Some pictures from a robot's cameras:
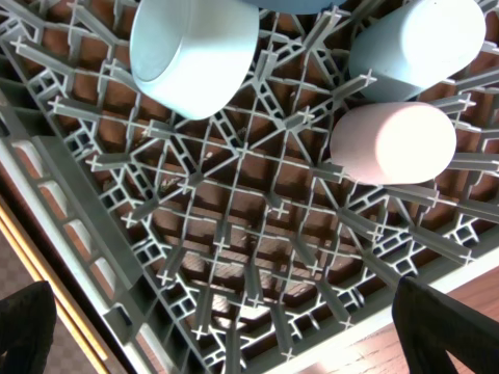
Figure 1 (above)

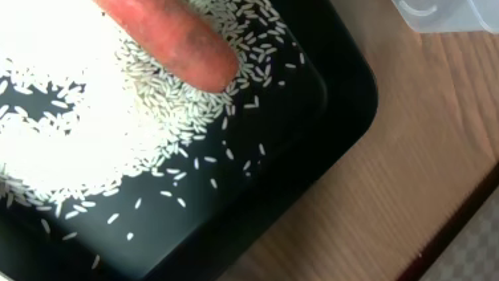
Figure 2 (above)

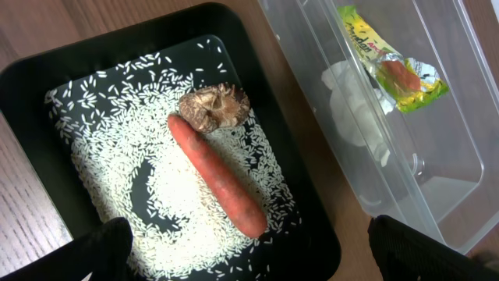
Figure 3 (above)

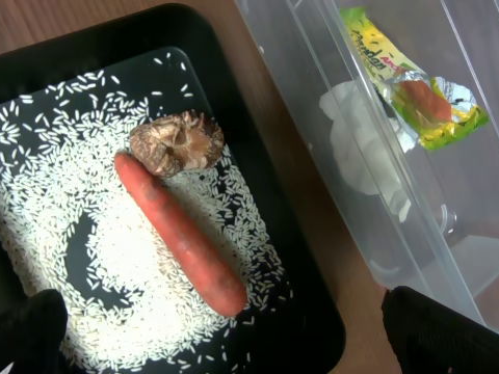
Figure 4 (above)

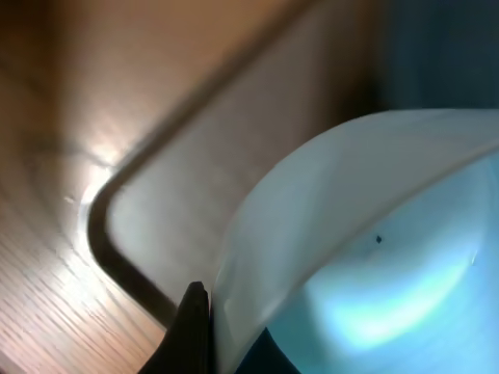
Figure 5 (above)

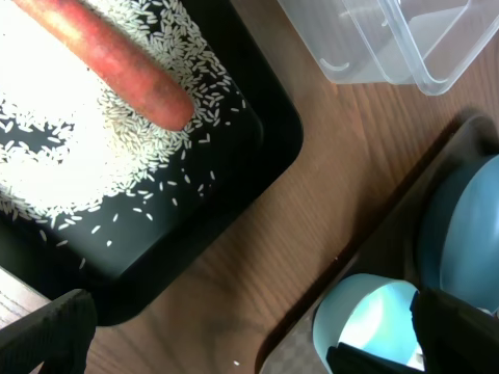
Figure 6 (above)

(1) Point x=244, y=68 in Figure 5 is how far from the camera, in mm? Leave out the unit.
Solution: 222
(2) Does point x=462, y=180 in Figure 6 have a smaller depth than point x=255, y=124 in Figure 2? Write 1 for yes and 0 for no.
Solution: 0
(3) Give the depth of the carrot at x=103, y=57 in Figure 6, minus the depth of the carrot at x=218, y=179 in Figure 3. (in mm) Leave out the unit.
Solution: -38
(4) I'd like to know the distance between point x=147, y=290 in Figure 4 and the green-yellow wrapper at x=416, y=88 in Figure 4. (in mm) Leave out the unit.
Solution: 238
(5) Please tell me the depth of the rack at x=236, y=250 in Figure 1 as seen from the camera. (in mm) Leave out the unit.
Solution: 356
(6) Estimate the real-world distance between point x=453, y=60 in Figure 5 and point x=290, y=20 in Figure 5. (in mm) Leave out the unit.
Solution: 110
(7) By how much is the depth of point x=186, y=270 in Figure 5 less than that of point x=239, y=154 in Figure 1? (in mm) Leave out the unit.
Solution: 86
